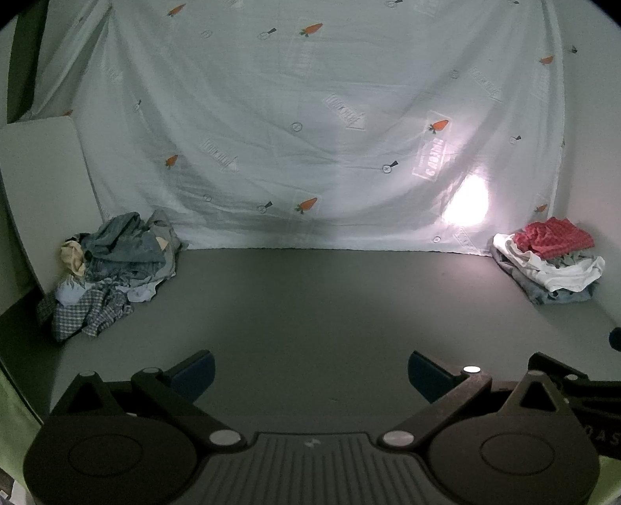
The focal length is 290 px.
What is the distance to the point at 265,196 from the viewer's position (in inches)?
36.68

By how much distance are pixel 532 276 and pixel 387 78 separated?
0.70m

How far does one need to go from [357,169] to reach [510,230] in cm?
60.1

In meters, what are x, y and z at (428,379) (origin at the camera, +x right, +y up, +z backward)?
(0.049, -0.052, -0.107)

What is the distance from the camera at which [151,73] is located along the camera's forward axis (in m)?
0.77

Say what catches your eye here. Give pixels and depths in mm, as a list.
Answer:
- smooth dark table (312, 311): 659 mm
- thin wrinkled sheet (292, 115): 829 mm

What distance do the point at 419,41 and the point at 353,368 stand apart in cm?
92.5

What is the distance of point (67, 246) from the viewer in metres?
0.64

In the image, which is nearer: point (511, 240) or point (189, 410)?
point (189, 410)

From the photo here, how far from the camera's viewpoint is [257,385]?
0.46m

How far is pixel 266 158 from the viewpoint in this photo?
0.89m

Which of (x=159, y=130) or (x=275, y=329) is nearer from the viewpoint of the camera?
(x=275, y=329)

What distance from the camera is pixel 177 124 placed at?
0.85 meters

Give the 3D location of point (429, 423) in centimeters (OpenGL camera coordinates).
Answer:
(3.0, -4.2, -6.0)

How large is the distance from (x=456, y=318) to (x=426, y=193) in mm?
433

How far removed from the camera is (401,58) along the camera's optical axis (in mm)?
726

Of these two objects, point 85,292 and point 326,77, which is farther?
point 326,77

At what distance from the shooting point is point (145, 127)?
851 mm
